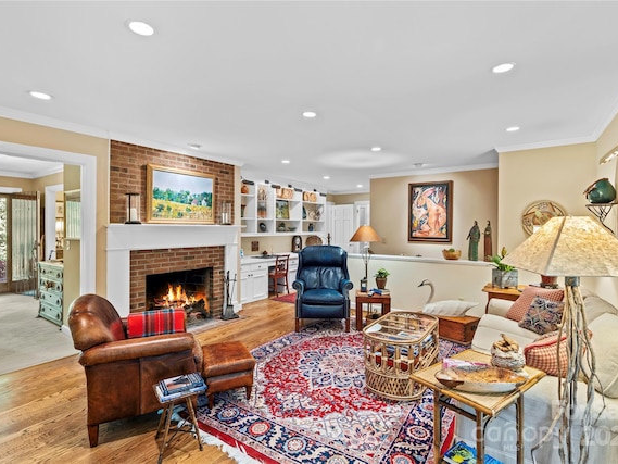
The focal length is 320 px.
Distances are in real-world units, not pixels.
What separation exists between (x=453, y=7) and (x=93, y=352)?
2.80m

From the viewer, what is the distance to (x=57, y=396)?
108 inches

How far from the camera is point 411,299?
4984mm

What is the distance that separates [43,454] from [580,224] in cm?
322

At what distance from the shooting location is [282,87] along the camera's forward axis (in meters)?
2.51

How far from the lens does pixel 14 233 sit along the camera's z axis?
22.1ft

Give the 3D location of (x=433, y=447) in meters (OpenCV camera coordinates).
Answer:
(0.72, 1.24, 1.83)

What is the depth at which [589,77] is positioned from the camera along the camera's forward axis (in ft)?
7.51

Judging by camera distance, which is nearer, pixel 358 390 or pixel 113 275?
pixel 358 390

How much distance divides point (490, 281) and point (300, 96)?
3.53 metres

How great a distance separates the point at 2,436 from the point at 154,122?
2847 mm

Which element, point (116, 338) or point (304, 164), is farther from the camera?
point (304, 164)

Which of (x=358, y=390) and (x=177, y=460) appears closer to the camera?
(x=177, y=460)

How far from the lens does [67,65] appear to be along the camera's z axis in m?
2.25

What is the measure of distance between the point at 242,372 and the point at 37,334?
3.48 metres

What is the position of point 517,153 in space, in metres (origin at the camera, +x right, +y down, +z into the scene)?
(2.71, -1.01, 4.11)

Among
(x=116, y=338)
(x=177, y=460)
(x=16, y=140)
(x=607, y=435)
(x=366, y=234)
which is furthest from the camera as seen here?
(x=366, y=234)

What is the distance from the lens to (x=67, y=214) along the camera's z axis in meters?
4.53

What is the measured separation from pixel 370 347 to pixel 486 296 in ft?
8.20

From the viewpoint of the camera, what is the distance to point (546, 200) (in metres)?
3.89

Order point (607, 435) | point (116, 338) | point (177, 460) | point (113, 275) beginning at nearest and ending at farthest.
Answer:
1. point (607, 435)
2. point (177, 460)
3. point (116, 338)
4. point (113, 275)

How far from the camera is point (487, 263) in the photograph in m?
4.36

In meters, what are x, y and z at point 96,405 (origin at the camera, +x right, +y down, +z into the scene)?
(-1.34, 1.09, 2.06)
